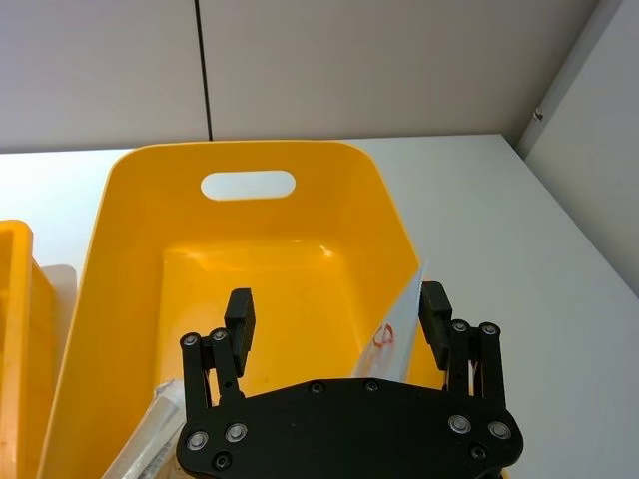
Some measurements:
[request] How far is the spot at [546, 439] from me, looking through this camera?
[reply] roughly 328 mm
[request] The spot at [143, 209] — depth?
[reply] roughly 326 mm
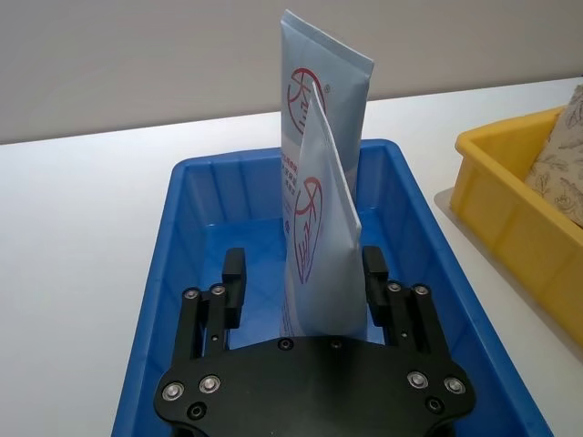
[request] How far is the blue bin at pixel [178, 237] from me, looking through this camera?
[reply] roughly 265 mm
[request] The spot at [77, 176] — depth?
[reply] roughly 395 mm
